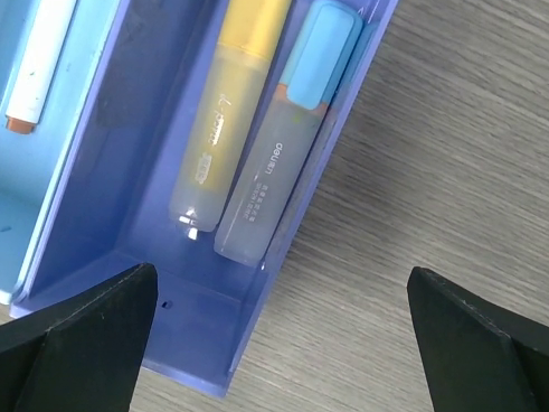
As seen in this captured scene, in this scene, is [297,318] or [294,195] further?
[297,318]

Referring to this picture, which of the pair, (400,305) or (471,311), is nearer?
(471,311)

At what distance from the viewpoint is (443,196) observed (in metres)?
0.20

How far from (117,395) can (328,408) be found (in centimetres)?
13.3

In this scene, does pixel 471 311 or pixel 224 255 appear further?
pixel 224 255

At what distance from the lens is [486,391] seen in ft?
0.29

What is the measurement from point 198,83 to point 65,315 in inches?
5.08

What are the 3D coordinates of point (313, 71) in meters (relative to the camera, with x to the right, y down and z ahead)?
(0.016, -0.054, 0.179)

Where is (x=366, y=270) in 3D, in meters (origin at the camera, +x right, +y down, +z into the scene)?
(0.044, 0.031, 0.209)

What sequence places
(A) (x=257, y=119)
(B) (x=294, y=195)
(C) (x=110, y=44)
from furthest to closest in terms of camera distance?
(A) (x=257, y=119)
(B) (x=294, y=195)
(C) (x=110, y=44)

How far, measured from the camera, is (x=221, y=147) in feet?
0.62

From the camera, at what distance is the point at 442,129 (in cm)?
19.9

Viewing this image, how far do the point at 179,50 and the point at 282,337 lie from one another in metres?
0.14

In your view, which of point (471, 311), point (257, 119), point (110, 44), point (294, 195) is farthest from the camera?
point (257, 119)

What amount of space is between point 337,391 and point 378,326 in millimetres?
40

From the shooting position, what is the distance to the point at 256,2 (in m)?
0.18

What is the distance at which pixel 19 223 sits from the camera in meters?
0.18

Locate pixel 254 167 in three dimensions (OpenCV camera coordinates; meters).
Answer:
(-0.009, -0.016, 0.190)

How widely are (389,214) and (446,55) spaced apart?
7.5 centimetres

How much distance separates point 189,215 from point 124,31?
3.24 inches

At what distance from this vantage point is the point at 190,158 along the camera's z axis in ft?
0.63

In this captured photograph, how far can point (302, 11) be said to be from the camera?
193 mm

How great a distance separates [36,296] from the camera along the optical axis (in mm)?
141
